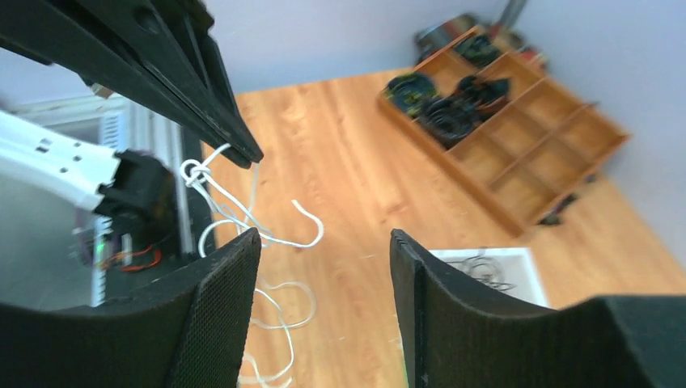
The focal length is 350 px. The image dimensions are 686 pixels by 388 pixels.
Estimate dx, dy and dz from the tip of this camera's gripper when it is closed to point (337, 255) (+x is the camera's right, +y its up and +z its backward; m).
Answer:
(0.003, -0.077, -0.376)

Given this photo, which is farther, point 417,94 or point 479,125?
point 417,94

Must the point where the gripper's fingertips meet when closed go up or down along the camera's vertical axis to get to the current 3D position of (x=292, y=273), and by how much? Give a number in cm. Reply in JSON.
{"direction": "down", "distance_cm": 9.9}

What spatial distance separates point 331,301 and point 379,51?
54.5cm

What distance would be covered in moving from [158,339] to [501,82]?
2.188 ft

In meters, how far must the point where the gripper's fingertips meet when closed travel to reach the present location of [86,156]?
0.359

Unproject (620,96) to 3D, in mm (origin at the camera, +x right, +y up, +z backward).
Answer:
(484, 165, -594)

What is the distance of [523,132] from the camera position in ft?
2.081

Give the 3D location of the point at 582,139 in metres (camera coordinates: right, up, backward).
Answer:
(0.440, 0.095, -0.624)

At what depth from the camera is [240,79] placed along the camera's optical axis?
2.322 feet

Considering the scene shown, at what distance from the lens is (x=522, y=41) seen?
709 mm

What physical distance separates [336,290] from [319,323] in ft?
0.166

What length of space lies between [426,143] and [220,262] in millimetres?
553

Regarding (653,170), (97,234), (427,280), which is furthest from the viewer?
(653,170)

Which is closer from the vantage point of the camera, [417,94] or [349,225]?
[349,225]

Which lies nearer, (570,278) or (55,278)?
(55,278)

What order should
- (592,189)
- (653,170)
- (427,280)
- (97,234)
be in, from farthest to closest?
(592,189) → (653,170) → (97,234) → (427,280)

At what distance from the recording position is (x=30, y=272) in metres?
0.474

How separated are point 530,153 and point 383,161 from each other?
0.836 feet

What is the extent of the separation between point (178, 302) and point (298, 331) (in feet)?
1.399

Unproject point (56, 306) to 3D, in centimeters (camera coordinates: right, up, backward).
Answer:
(-37.4, -15.1, -45.4)

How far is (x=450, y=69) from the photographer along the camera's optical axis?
68.7 centimetres

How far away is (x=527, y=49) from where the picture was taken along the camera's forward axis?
0.700 meters

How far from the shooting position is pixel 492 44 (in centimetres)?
65.4

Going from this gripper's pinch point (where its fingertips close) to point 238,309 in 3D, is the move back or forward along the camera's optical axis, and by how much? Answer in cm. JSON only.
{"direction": "back", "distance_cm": 3.6}

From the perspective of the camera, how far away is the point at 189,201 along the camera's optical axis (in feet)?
1.826

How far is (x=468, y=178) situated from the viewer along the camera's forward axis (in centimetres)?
56.7
